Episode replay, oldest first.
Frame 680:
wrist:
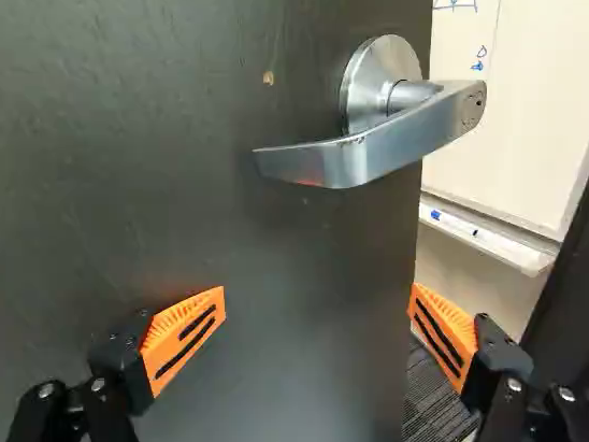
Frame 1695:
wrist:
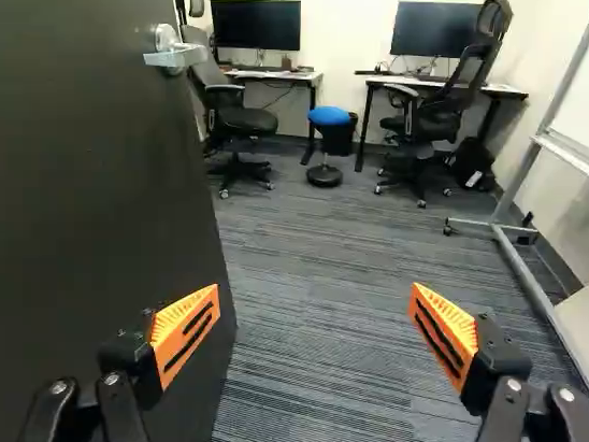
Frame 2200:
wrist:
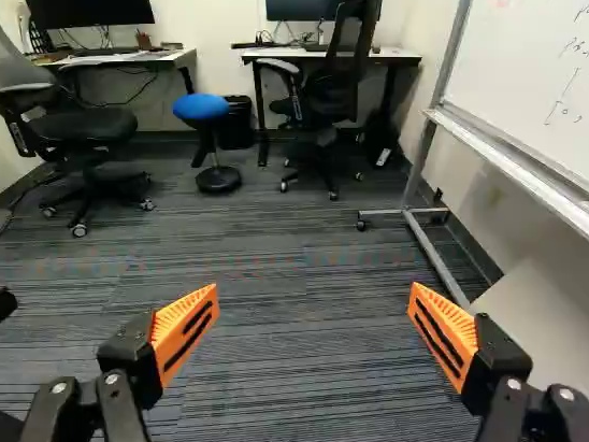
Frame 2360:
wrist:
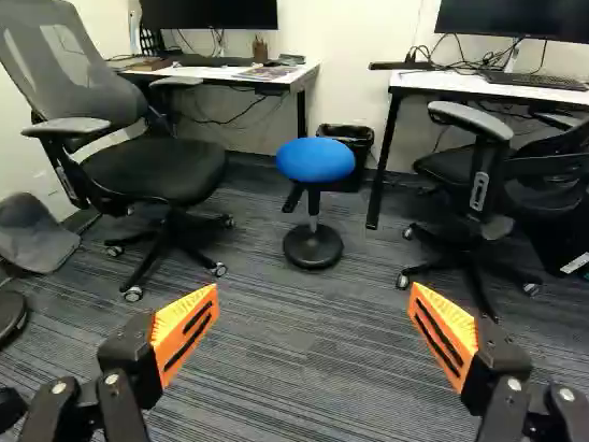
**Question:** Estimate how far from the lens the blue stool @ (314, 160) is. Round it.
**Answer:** Around 96cm

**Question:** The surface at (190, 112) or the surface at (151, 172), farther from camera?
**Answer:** The surface at (190, 112)

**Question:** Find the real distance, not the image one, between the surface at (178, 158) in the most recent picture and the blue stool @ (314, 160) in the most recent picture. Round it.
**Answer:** Around 57cm

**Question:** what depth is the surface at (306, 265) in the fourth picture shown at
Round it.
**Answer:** Around 125cm

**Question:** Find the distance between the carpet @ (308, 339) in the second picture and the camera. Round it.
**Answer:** Around 107cm

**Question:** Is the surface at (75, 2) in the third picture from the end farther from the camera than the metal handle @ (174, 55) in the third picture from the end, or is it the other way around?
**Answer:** The metal handle @ (174, 55) in the third picture from the end

